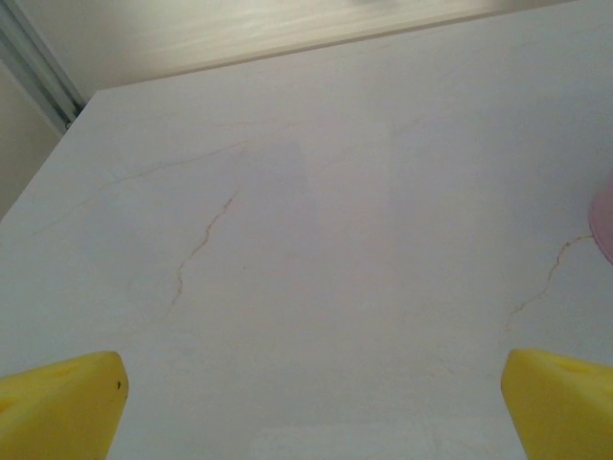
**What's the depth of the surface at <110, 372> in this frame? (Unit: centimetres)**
8.8 cm.

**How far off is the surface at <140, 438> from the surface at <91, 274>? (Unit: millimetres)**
122 mm.

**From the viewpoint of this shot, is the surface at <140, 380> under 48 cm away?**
Yep.

